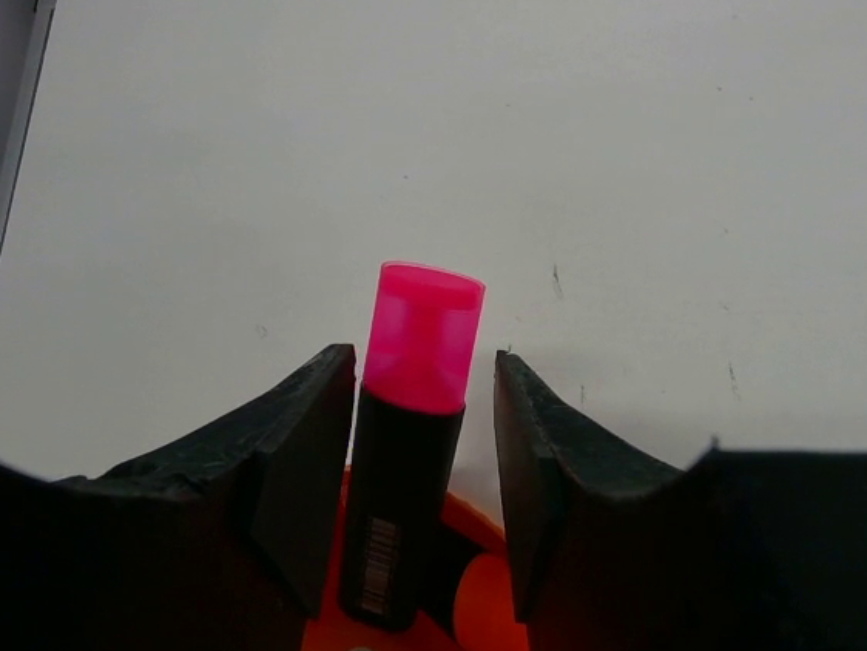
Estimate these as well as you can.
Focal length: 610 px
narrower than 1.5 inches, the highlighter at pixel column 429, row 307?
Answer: Yes
